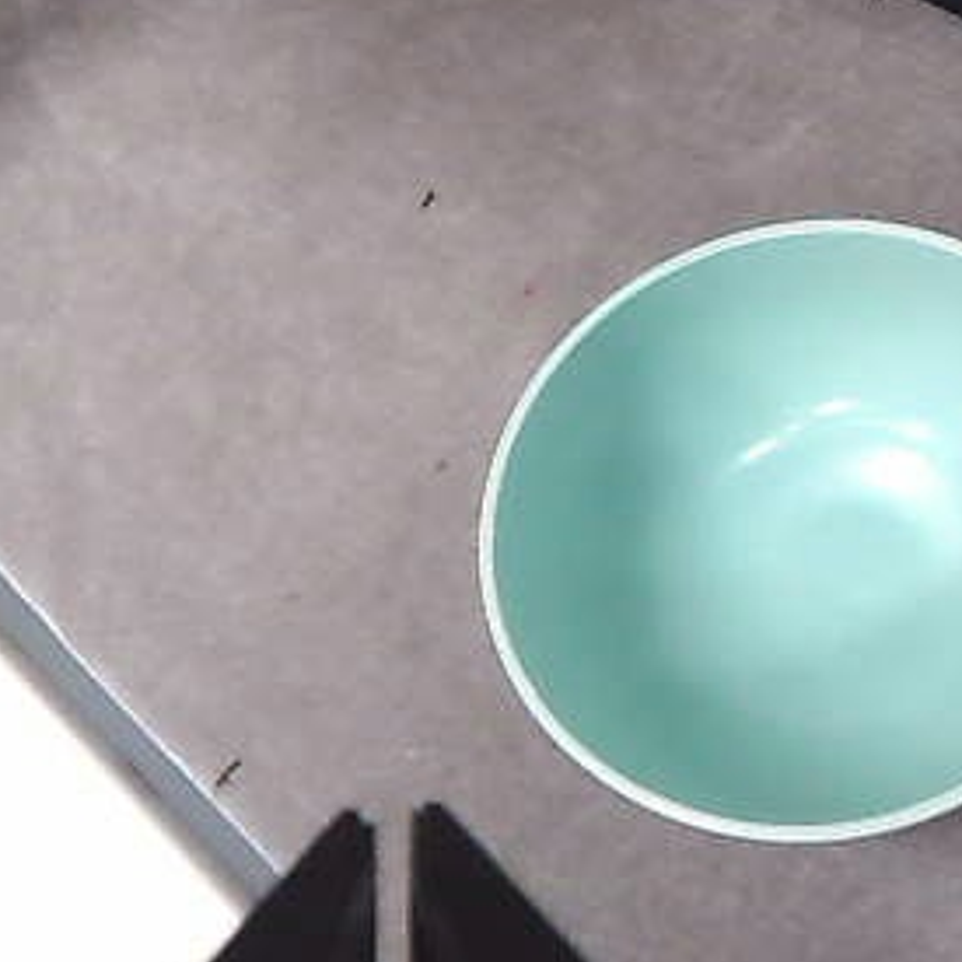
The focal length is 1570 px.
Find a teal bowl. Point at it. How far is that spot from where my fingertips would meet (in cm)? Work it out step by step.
Where the fingertips would meet: pixel (397, 860), depth ≈ 12.3 cm
Teal bowl: pixel (820, 494), depth ≈ 33.9 cm
Forward = object depth - fingertip depth = 33.9 - 12.3 = 21.6 cm
Right of the fingertips ≈ 9.3 cm
Down from the fingertips ≈ -2.7 cm
Straight-line distance = √(forward² + right² + down²) = √(21.6² + 9.3² + (-2.7)²) = 23.7 cm
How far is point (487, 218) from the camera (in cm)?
40.6
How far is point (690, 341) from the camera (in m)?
0.327
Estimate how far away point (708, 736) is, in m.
0.318
